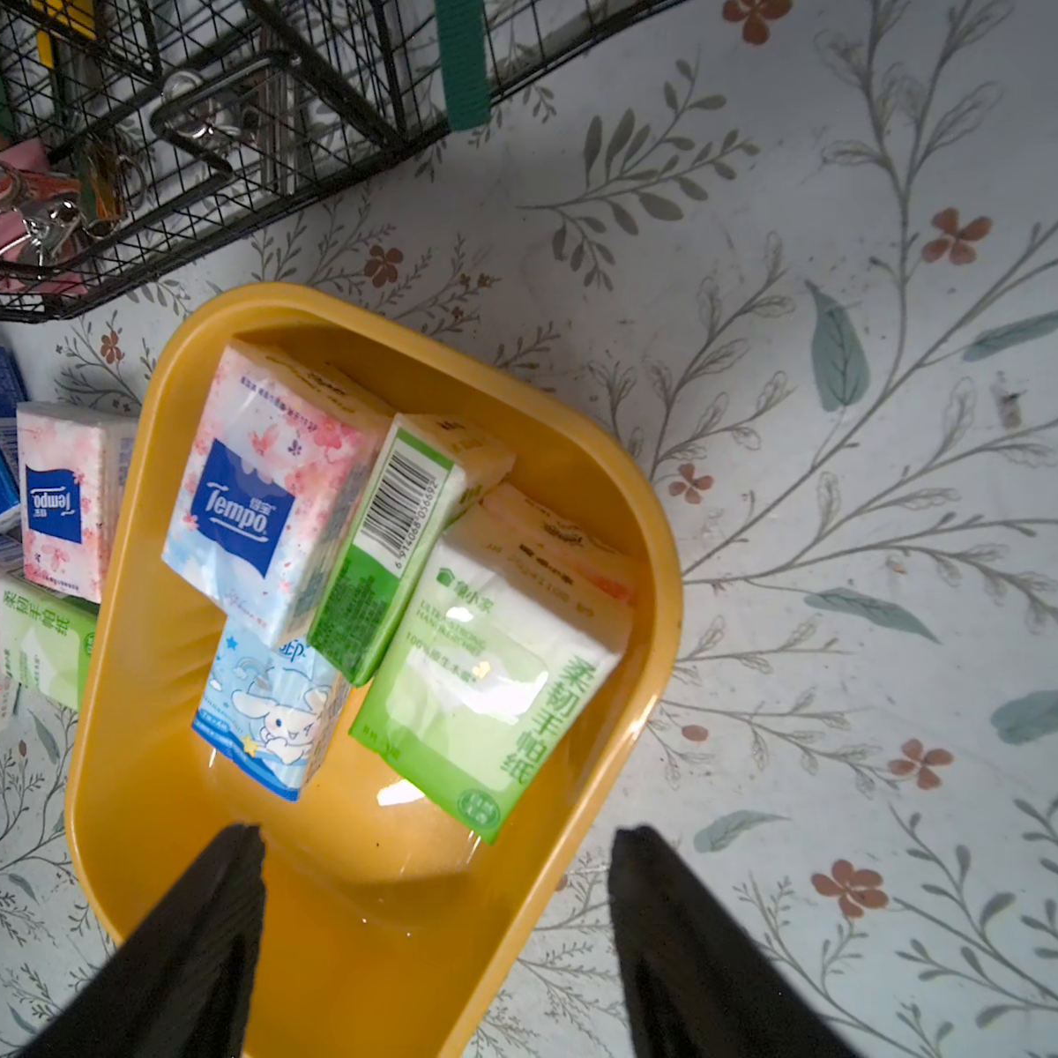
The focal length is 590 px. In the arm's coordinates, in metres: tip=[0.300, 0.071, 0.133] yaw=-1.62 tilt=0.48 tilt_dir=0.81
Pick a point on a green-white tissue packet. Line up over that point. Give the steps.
Green-white tissue packet: at (507, 648)
Where the gripper would land: (536, 689)
Error right in the picture ≈ -0.007 m
Error up in the picture ≈ 0.010 m
Picture right, in the arm's axes = (cos(yaw), sin(yaw)) = (cos(-1.62), sin(-1.62)) = (-0.049, -0.999)
Picture up, in the arm's axes = (-sin(yaw), cos(yaw)) = (0.999, -0.049)
Move = error right · picture right + error up · picture up = -0.007 · (-0.049, -0.999) + 0.010 · (0.999, -0.049) = (0.010, 0.007) m
New position = tip + move = (0.300, 0.071) + (0.010, 0.007) = (0.310, 0.078) m
Length of the move = √(0.010² + 0.007²) = 0.012 m
Lined up before moving (within 0.02 m)? 0.012 < 0.02, so yes
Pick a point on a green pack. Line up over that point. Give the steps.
Green pack: at (443, 460)
Where the gripper would land: (536, 689)
Error right in the picture ≈ -0.029 m
Error up in the picture ≈ 0.054 m
Picture right, in the arm's axes = (cos(yaw), sin(yaw)) = (cos(-1.62), sin(-1.62)) = (-0.049, -0.999)
Picture up, in the arm's axes = (-sin(yaw), cos(yaw)) = (0.999, -0.049)
Move = error right · picture right + error up · picture up = -0.029 · (-0.049, -0.999) + 0.054 · (0.999, -0.049) = (0.055, 0.026) m
New position = tip + move = (0.300, 0.071) + (0.055, 0.026) = (0.355, 0.097) m
Length of the move = √(0.055² + 0.026²) = 0.061 m
Lined up before moving (within 0.02 m)? 0.061 ≥ 0.02, so no
